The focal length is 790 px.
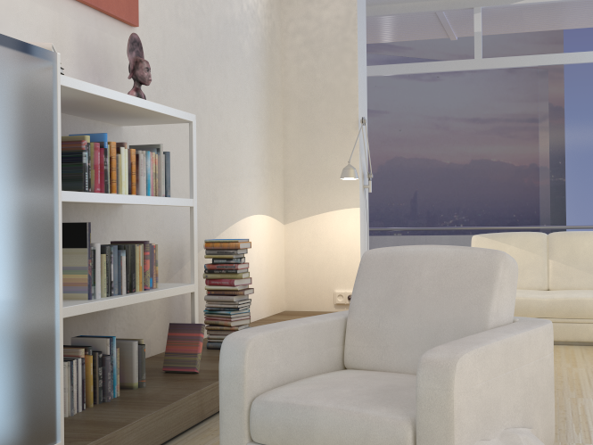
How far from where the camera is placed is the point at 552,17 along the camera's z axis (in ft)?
31.9

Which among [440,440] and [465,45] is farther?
[465,45]

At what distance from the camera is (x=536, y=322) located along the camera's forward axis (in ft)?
9.33

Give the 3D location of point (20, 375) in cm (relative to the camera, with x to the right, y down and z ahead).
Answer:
(-89, 49, 260)

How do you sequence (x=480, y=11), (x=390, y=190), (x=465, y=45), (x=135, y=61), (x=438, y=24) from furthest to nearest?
(x=465, y=45) > (x=390, y=190) > (x=438, y=24) > (x=480, y=11) > (x=135, y=61)

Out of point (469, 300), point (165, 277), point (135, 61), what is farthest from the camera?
point (165, 277)

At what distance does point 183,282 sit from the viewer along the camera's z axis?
5.25m

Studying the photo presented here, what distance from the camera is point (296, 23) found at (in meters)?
7.16

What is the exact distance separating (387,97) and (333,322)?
11620 millimetres

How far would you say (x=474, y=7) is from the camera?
919cm

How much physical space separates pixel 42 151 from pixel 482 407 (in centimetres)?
166

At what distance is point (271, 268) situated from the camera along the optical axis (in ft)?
22.5

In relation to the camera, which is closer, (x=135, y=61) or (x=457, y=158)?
(x=135, y=61)

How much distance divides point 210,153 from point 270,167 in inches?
49.9

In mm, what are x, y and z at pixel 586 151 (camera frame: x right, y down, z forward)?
(3296, -811, 8831)

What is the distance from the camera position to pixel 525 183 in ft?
50.7

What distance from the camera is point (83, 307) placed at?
333cm

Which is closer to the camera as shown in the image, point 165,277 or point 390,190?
point 165,277

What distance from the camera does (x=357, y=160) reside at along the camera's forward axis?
22.9 feet

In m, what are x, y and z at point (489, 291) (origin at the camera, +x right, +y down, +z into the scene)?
(0.69, 0.25, 2.81)

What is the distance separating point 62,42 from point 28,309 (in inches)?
72.1

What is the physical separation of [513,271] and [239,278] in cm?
243

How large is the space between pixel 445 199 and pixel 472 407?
1271 centimetres
